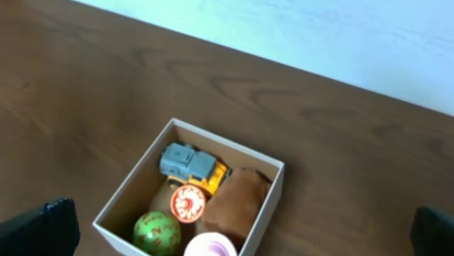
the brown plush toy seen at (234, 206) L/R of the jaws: Left
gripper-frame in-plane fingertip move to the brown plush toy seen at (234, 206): 0.5 inches left, then 9.9 inches down
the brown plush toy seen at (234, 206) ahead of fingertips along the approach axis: 11.7 inches
